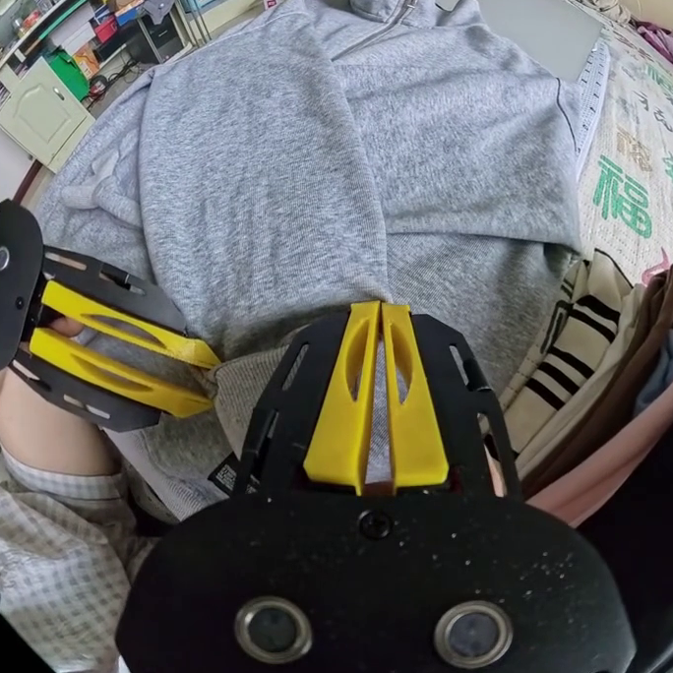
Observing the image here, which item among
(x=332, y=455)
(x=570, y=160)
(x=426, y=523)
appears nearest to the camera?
(x=426, y=523)

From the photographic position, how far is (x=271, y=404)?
8.0cm

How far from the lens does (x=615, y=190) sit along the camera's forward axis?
0.623ft

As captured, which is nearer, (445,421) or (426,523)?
(426,523)

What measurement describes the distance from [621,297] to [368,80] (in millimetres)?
348

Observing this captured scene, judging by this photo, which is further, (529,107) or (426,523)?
(529,107)

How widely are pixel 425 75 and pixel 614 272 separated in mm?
300

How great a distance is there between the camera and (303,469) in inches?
2.60

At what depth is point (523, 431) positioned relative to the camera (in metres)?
0.175

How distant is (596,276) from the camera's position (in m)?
0.171

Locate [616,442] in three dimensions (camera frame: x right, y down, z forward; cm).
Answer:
(17.7, 7.5, 11.3)

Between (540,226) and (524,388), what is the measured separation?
129 mm

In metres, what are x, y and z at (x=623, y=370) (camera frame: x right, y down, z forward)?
(0.216, 0.032, 0.138)

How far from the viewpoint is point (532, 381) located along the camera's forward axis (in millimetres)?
179

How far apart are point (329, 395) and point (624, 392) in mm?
218

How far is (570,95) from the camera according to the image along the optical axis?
194 millimetres

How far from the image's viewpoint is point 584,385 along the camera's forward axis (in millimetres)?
154
